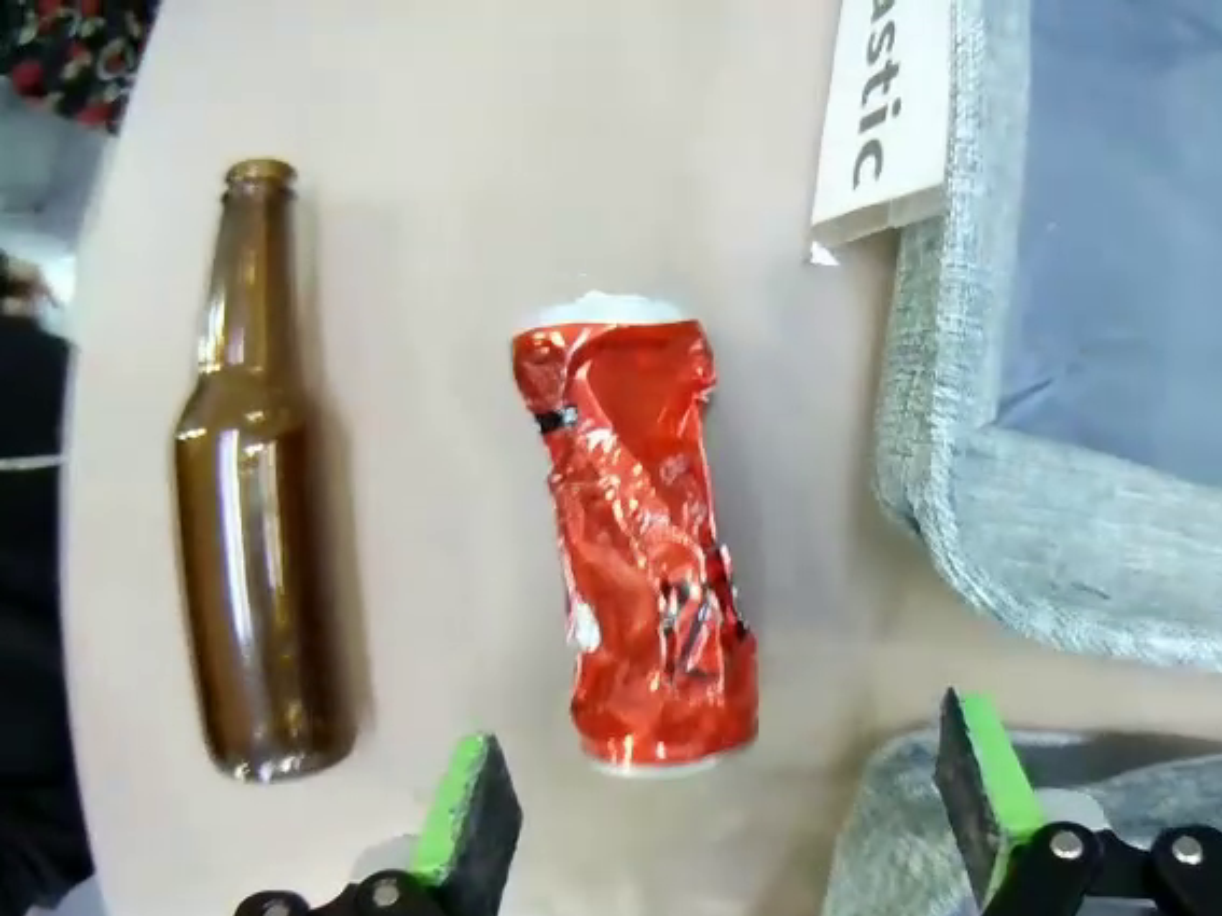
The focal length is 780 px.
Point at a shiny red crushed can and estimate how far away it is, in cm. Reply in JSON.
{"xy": [611, 367], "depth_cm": 19.8}
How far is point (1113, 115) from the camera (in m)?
0.209
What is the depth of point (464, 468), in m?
0.246
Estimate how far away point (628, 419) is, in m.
0.200
